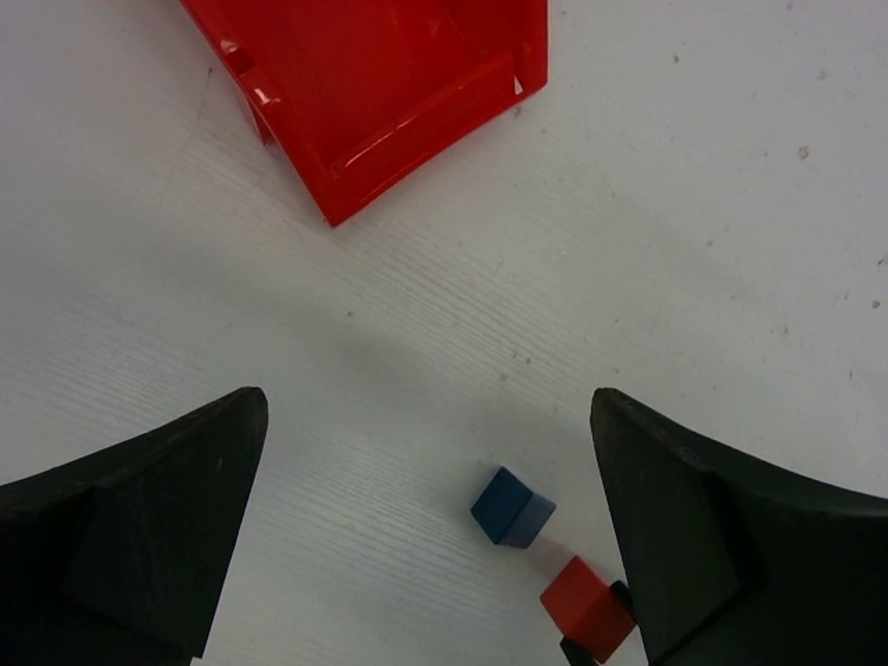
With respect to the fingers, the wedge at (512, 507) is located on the right.
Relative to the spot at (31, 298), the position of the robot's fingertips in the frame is lower.
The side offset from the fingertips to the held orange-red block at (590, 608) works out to 2.9 inches right.
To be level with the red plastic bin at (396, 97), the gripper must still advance 6.8 inches.
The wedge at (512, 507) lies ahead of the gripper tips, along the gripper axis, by 1.1 inches.
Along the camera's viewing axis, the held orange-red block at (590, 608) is 10.3 inches out.
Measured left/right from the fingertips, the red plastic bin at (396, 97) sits 0.7 inches left.
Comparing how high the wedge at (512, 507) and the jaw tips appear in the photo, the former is lower.
